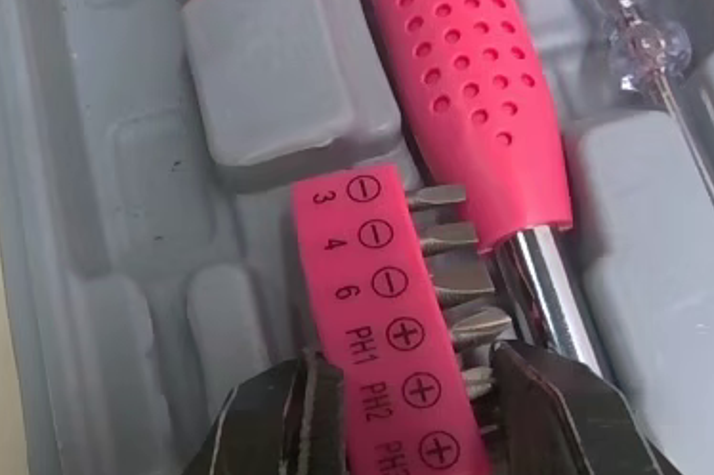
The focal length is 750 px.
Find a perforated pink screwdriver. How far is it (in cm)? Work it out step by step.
Location: (462, 58)
Opposite edges: (407, 114), (542, 73)
Size in the image = sqrt((542 - 407)**2 + (114 - 73)**2) = 141 px
True size ~ 2.1 cm
Distance = focal length * true size / size in the image = 750 * 2.1 / 141 = 11.2 cm
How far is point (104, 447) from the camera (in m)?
0.104
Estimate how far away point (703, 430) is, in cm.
10.0
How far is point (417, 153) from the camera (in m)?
0.120
